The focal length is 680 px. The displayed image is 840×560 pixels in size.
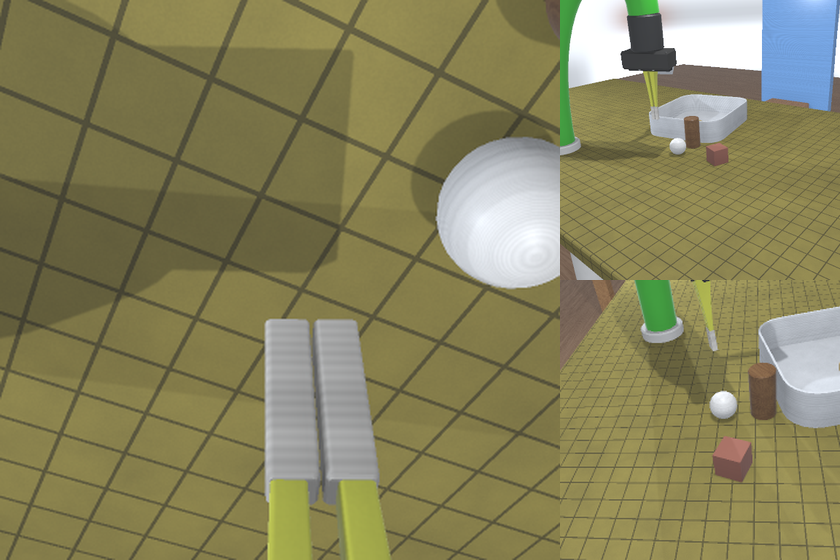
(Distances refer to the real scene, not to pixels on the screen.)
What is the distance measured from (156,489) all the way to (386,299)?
14.0cm

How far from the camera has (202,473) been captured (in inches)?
11.40

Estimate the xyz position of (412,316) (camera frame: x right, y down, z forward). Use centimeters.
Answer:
(4.5, 1.3, 23.5)

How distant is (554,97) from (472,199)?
1.65 inches

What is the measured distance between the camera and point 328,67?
182 mm

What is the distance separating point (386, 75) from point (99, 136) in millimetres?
82

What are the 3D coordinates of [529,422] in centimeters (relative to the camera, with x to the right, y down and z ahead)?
(9.7, 5.5, 26.8)

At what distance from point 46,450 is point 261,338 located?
11.1 cm

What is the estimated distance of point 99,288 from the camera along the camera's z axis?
0.750 ft

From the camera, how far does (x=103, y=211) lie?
0.689 ft

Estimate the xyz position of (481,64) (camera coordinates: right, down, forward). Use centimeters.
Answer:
(5.3, -5.7, 18.2)

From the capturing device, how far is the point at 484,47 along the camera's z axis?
7.04 inches

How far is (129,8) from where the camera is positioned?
17.3 cm

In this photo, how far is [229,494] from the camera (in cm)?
29.8

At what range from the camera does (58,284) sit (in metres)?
0.227

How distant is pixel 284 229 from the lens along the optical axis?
21.4 cm
